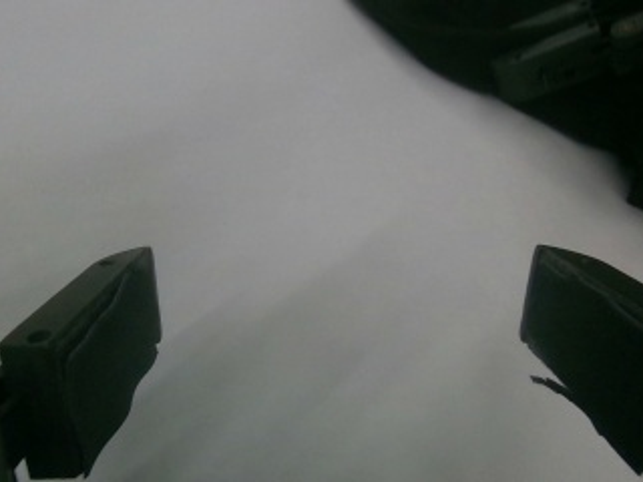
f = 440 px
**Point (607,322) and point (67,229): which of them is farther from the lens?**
I think point (67,229).

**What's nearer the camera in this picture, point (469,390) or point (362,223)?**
Point (469,390) is closer.

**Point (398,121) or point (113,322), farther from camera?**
My answer is point (398,121).

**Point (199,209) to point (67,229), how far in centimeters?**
Close to 4.1 cm.

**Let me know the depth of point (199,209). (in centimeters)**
The camera is 14.5 cm from point (199,209).

